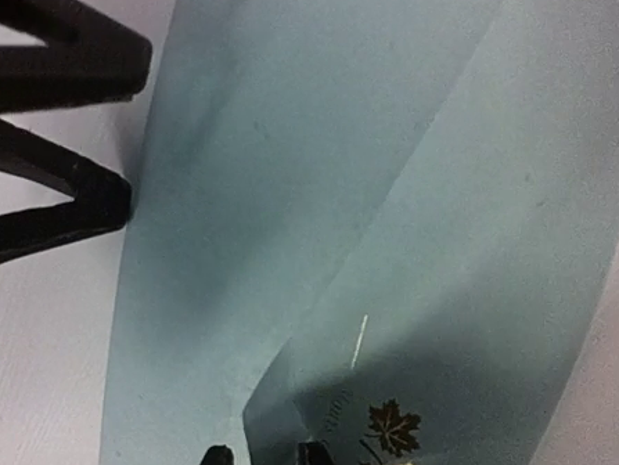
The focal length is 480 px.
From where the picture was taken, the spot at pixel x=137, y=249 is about 12.5 cm away.
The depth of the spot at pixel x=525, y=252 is 7.6 cm.
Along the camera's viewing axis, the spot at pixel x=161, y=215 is 12.0 cm out.
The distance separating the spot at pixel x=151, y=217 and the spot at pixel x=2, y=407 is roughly 15.0 cm.
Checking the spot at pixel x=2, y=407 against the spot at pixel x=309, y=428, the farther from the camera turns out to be the spot at pixel x=2, y=407.
